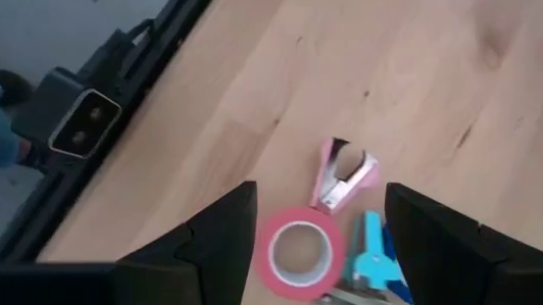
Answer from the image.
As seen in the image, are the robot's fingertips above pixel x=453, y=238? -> Yes.
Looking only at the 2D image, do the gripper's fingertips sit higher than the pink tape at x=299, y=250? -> Yes.
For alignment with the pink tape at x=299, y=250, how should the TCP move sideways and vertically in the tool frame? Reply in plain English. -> Getting the TCP in line with the pink tape at x=299, y=250 takes 7 mm to the left and 106 mm down.
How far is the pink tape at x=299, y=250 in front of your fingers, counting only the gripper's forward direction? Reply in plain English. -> Ignoring sideways offset, the pink tape at x=299, y=250 is ahead of the fingertips along the approach axis by 106 mm.
